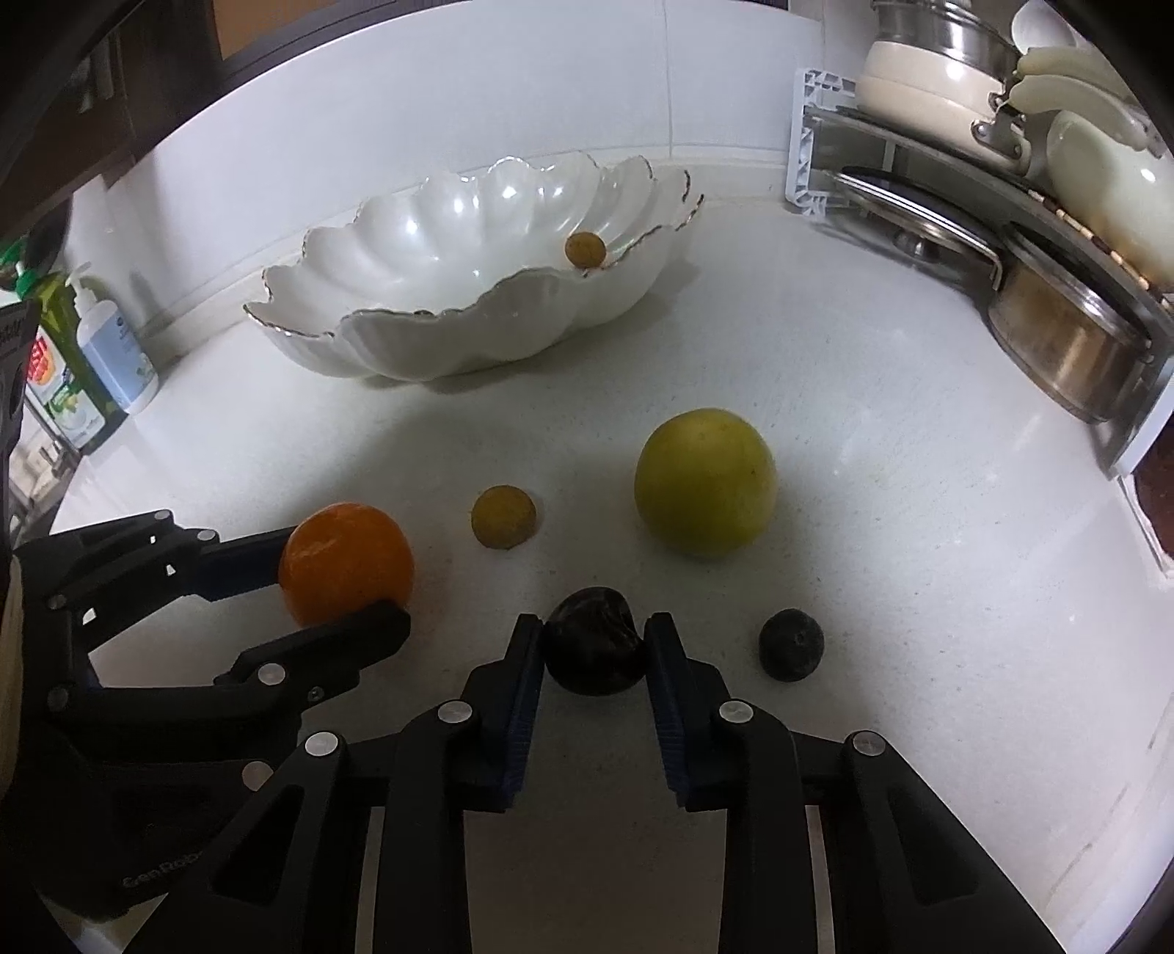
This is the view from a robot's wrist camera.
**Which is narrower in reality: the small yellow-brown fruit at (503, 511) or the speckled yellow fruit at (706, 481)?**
small yellow-brown fruit

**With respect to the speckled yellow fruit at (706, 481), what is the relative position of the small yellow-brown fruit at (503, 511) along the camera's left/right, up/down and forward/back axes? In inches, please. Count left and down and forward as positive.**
(2.5, 0.4, 0.9)

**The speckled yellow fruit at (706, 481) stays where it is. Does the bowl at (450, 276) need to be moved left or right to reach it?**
right

